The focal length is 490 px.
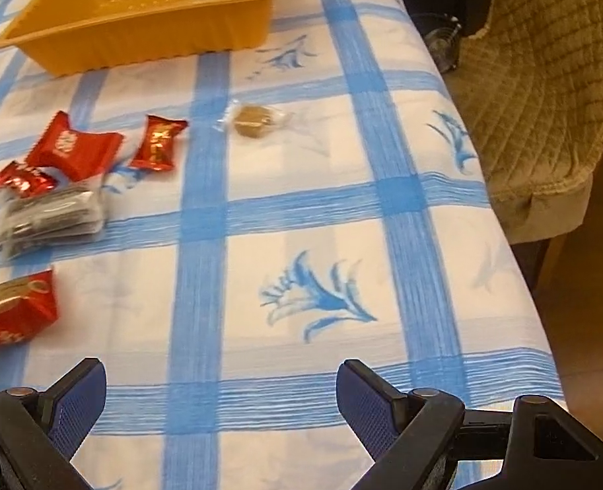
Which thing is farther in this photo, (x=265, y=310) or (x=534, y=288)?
(x=534, y=288)

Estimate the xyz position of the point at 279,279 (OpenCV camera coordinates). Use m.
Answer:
(-0.012, 0.018, 0.262)

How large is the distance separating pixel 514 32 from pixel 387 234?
784 millimetres

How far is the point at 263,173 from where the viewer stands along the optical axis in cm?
30.9

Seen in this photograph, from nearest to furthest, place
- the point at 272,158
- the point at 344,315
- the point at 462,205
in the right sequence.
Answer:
the point at 344,315 → the point at 462,205 → the point at 272,158

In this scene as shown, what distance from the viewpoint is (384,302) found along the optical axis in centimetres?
24.8

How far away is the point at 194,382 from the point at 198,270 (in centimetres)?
6.6

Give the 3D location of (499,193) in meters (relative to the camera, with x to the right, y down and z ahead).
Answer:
(0.306, -0.077, 0.714)

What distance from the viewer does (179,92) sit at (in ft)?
1.230

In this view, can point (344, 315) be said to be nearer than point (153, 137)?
Yes

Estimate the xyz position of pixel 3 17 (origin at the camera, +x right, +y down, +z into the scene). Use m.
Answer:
(-0.423, -0.341, 0.572)

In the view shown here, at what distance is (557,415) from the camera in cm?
8.2

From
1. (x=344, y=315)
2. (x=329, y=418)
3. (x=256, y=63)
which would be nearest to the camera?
(x=329, y=418)

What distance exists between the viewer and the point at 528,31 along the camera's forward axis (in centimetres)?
79.3

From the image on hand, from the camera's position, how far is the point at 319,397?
8.76 inches

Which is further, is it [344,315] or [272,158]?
[272,158]

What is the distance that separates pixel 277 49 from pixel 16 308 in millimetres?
290

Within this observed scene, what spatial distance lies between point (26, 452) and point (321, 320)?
0.190 m

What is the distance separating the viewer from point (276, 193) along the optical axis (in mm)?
298

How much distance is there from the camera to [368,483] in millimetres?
65

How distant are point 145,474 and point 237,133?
228mm

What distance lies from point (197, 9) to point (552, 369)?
13.65 inches

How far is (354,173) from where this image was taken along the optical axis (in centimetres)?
30.1
